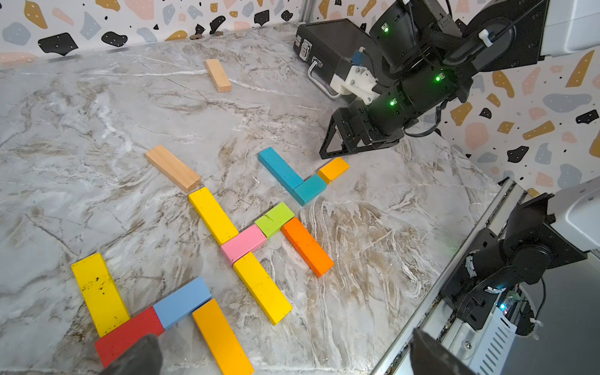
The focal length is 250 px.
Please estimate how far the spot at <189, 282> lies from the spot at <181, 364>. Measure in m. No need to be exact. 0.08
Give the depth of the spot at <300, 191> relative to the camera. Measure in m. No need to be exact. 0.42
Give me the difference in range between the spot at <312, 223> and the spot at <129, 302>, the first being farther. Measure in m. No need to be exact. 0.14
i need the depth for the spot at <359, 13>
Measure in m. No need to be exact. 0.75
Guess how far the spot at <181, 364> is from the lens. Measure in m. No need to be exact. 0.26
